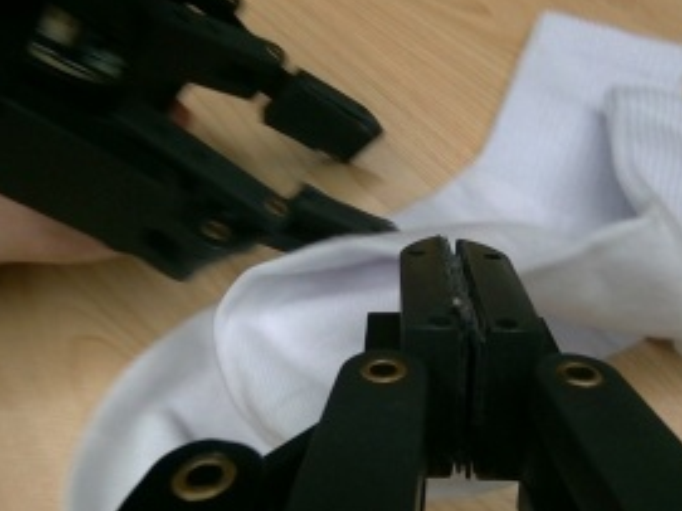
Check: the spot at pixel <658, 23> nearer than 550 mm to camera? Yes
Check which of the spot at pixel <127, 318> and the spot at pixel <44, 142> is farther from the camera. The more distant is the spot at pixel <127, 318>.
What distance is the spot at pixel <225, 242> from the camera at? The depth is 139 mm.
